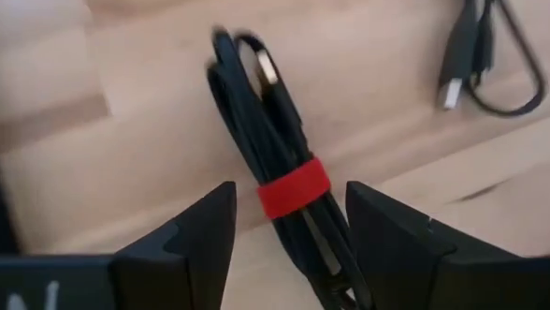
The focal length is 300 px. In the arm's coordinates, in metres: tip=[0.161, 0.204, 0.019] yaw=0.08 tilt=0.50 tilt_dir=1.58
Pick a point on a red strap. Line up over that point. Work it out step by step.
Red strap: pixel (291, 188)
Where the gripper would land: (291, 196)
Error right in the image: about 0.000 m
Error up in the image: about 0.003 m
Image right, in the arm's axes = (cos(yaw), sin(yaw)) = (cos(0.08), sin(0.08)) = (0.997, 0.080)
Image up, in the arm's axes = (-sin(yaw), cos(yaw)) = (-0.080, 0.997)
Move = error right * image right + error up * image up = 0.000 * (0.997, 0.080) + 0.003 * (-0.080, 0.997) = (0.000, 0.003) m
Goal = tip + move = (0.161, 0.204) + (0.000, 0.003) = (0.161, 0.207) m
Length of the move = sqrt(0.000^2 + 0.003^2) = 0.003 m
Lined up already (within 0.02 m)? 0.003 < 0.02, so yes
